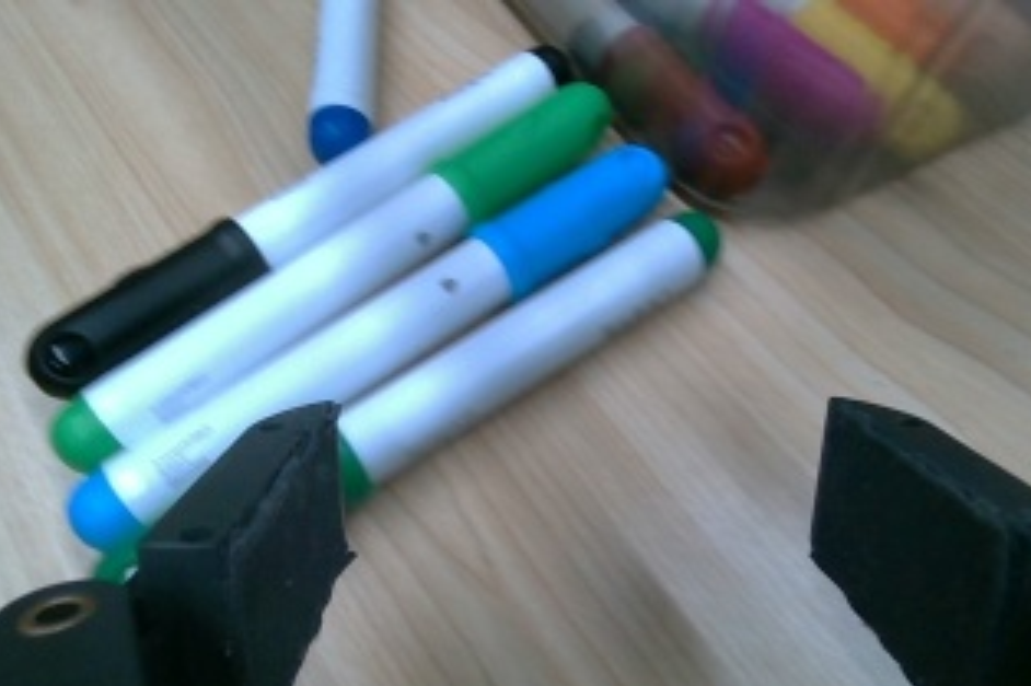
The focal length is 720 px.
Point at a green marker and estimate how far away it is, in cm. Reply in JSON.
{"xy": [215, 349], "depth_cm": 13.2}
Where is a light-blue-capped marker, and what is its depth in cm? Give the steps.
Location: (526, 247)
Edges: (73, 528), (662, 162)
Apparent span = sqrt((662 - 73)^2 + (528 - 162)^2) = 693 px
Real span ≈ 13.3 cm
Distance from the camera = focal length * real span / apparent span = 720 * 13.3 / 693 = 13.8 cm
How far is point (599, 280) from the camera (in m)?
0.142
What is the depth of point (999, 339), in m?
0.155
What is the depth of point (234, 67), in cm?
18.5
